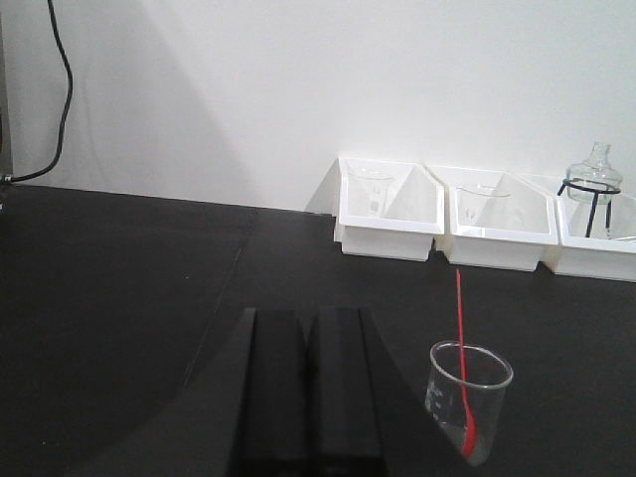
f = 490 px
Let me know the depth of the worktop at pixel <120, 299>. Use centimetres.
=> 53.4 centimetres
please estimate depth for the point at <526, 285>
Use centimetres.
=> 68.2 centimetres
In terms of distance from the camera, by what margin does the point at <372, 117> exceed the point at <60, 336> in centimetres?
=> 42.0 centimetres
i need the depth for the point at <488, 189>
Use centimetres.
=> 87.7 centimetres
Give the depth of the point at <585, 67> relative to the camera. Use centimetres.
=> 85.0 centimetres
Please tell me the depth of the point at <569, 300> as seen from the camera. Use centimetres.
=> 65.2 centimetres
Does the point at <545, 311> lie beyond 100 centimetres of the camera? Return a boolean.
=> False
